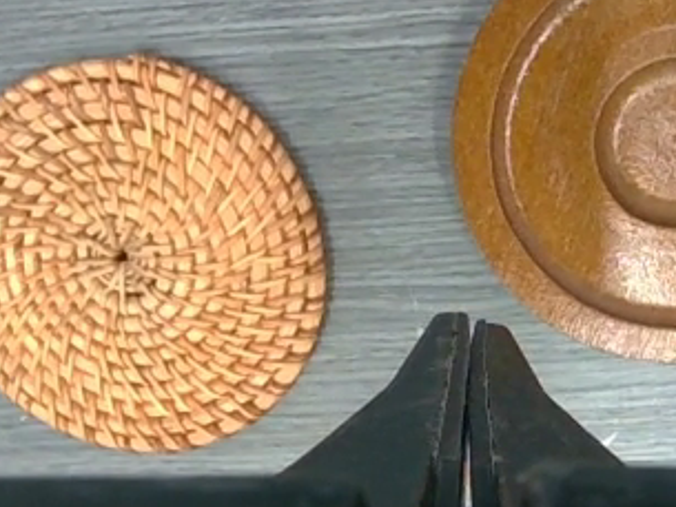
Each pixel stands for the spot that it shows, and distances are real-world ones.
[INFO] point <395, 395> ↔ point <634, 295> distance: 12 cm
[INFO] point <590, 222> ↔ point <100, 361> distance: 14 cm
[INFO] distance camera to point <395, 395>: 10 cm
